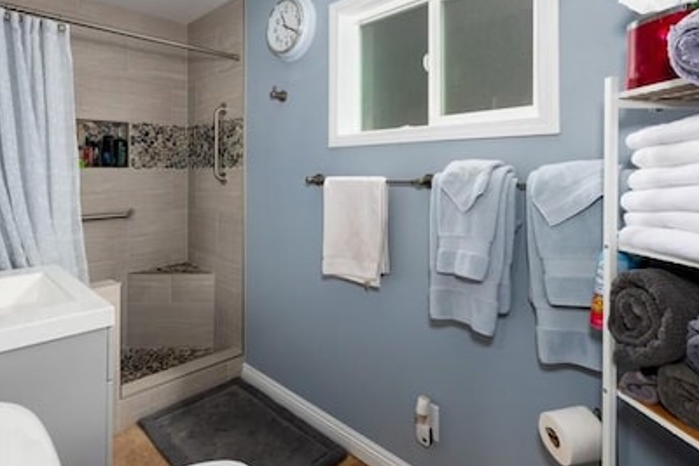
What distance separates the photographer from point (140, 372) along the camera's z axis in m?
2.54

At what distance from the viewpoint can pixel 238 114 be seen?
2.45m

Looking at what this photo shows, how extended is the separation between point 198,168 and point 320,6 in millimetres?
1484

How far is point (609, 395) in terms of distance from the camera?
1.03m

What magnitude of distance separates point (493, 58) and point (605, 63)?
16.0 inches

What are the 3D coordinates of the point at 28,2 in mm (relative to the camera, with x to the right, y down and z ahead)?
(-1762, -1277, 2246)

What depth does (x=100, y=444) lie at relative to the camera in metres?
1.27

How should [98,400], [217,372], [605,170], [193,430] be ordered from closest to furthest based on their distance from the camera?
[605,170] → [98,400] → [193,430] → [217,372]

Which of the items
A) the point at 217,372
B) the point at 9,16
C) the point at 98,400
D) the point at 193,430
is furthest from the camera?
the point at 217,372

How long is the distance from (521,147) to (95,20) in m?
2.60

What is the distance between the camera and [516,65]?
136cm

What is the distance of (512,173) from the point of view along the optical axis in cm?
128

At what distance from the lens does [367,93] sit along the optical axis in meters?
1.88

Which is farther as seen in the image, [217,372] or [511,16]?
[217,372]

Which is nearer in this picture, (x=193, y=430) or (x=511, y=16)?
(x=511, y=16)

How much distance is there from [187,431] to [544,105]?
2023 mm

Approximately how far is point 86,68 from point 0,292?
1521mm

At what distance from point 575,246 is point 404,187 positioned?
66 centimetres

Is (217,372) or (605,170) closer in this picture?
(605,170)

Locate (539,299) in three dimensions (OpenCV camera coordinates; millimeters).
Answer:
(546, 182, 1256)

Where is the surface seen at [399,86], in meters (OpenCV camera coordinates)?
(0.21, -0.62, 1.74)

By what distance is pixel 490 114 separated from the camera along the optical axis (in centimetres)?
142

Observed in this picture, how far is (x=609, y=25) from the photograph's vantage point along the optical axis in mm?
1078
